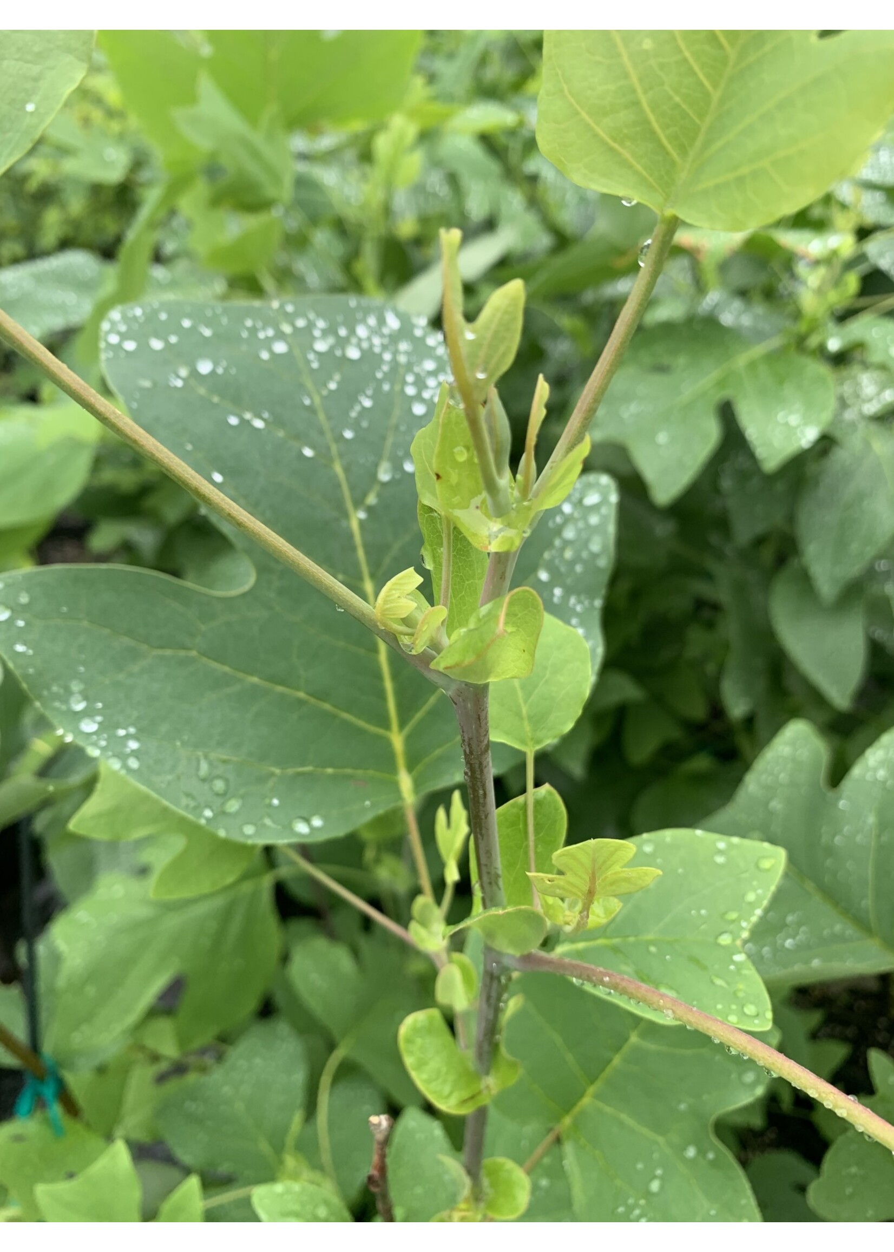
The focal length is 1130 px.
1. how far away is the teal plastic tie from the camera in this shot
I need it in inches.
Maybe 17.9 in.
